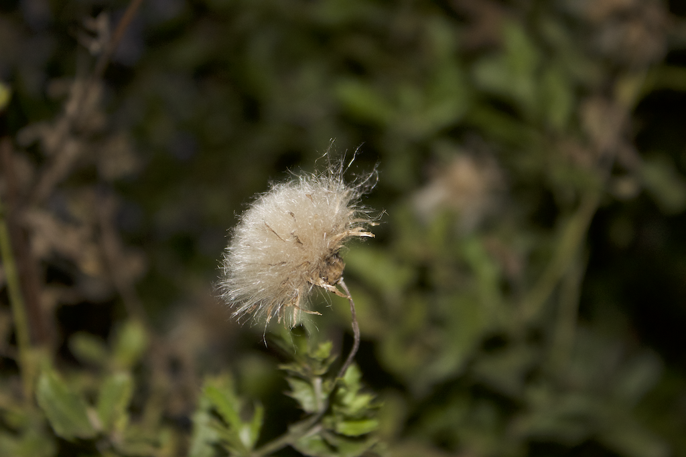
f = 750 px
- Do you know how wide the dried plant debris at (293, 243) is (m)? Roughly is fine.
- ~0.02m
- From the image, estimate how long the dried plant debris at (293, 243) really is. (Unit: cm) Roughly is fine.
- ~3cm
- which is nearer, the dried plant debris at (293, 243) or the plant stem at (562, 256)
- the dried plant debris
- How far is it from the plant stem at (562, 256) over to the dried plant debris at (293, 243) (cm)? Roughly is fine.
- ~11cm
